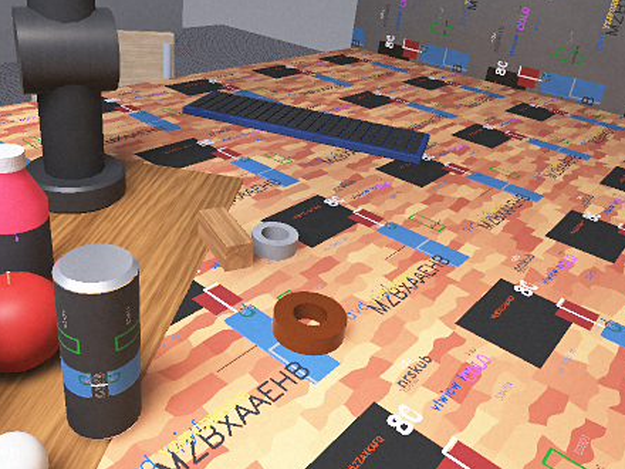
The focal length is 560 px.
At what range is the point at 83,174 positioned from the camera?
65.7 centimetres

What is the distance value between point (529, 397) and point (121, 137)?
685 mm

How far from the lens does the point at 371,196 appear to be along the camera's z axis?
0.800 metres

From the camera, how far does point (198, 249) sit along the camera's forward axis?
24.56 inches

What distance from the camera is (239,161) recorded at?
852mm

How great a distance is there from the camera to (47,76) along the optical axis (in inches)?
22.66

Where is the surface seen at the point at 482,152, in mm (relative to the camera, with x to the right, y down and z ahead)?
(298, -145, 1012)

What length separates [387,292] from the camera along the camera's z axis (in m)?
0.603

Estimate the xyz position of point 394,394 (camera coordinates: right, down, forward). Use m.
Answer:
(0.066, 0.130, 0.478)

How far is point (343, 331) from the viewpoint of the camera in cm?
51.2

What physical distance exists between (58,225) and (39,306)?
9.52 inches

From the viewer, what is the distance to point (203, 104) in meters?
1.017

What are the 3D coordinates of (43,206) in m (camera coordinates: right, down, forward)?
(-0.226, -0.023, 0.457)

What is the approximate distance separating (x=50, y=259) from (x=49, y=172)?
0.213 metres

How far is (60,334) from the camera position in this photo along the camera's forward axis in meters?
0.356
